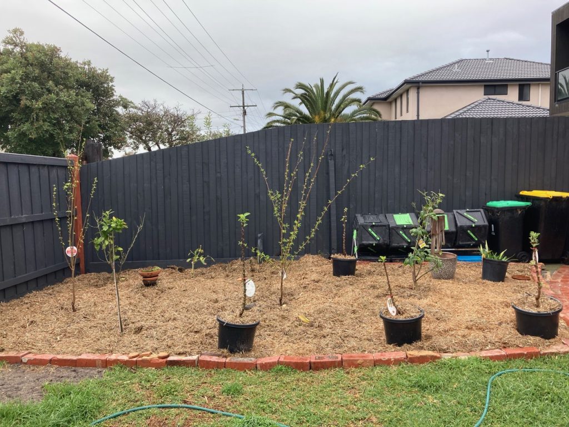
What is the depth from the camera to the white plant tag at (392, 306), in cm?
354.3
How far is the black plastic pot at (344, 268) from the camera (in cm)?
577.3
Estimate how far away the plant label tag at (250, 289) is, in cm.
390.0
